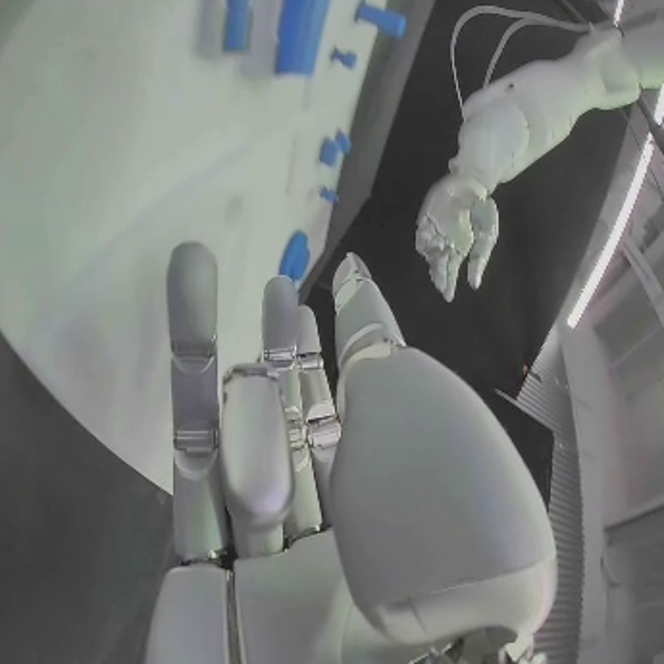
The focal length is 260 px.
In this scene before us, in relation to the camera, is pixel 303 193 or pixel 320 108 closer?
pixel 320 108

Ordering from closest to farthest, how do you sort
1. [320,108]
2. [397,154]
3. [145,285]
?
[145,285], [320,108], [397,154]

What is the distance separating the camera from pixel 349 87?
0.26 metres

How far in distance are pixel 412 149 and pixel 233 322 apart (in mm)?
699

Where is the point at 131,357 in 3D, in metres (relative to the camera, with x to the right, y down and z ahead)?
(-0.111, 0.008, 0.123)

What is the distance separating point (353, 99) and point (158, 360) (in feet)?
1.02

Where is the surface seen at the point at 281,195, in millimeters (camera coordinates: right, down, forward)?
(-48, -103, 236)

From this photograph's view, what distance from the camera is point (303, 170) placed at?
9.96 inches

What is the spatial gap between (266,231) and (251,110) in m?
0.10

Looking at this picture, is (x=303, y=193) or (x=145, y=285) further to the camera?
(x=303, y=193)

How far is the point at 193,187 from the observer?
0.420 ft

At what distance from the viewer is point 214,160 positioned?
135mm

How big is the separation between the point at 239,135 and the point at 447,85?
694 millimetres

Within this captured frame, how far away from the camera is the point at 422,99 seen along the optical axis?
593 millimetres

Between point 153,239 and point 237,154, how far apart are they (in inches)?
2.79

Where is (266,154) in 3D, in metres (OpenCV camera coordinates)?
(-0.051, -0.107, 0.182)

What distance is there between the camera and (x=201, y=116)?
0.11 m

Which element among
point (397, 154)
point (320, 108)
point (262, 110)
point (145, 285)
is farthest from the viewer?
point (397, 154)

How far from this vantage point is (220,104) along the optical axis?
11.8 centimetres

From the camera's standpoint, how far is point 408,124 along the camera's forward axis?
0.65 metres

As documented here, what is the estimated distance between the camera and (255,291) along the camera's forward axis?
26.3 cm

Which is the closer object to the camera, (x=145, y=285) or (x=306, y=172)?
(x=145, y=285)
